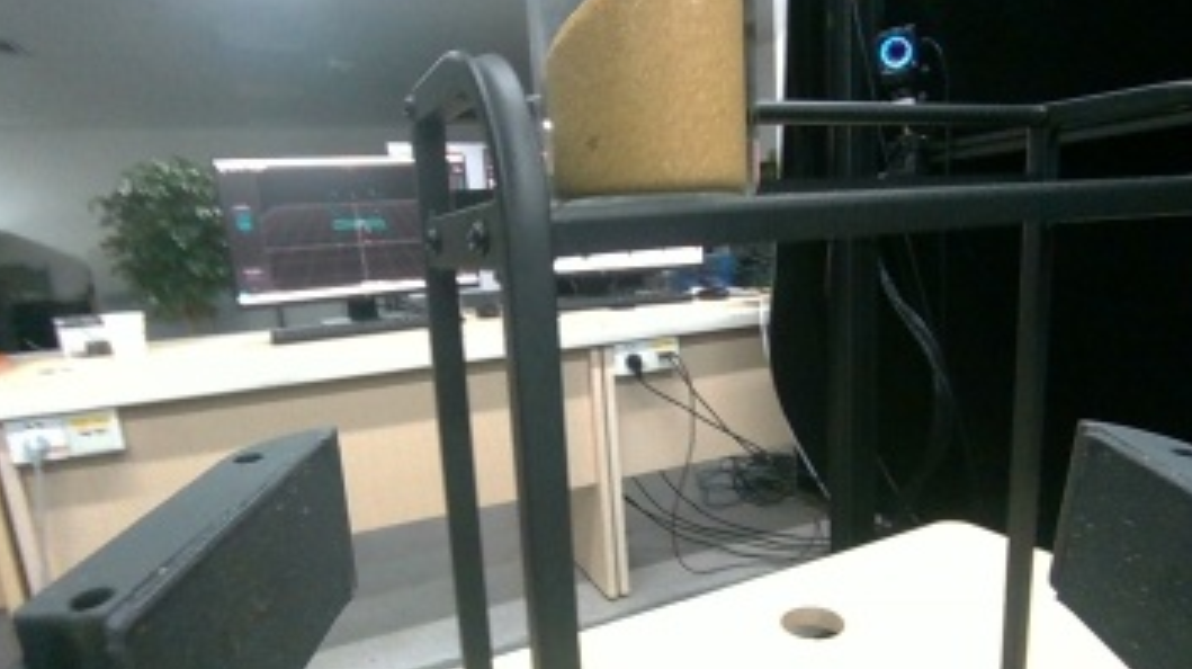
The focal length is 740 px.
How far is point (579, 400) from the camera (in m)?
1.512
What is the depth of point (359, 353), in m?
1.315
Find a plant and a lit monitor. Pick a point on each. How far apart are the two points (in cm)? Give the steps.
Plant: at (170, 231), depth ≈ 289.5 cm
Lit monitor: at (339, 224), depth ≈ 158.2 cm
Difference across the image ≈ 125.0 cm
Depth difference = 289.5 − 158.2 = 131.3 cm
Straight-line distance = √(difference across the image² + depth difference²) = √(125.0² + 131.3²) = 181.3 cm
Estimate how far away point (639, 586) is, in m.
1.669
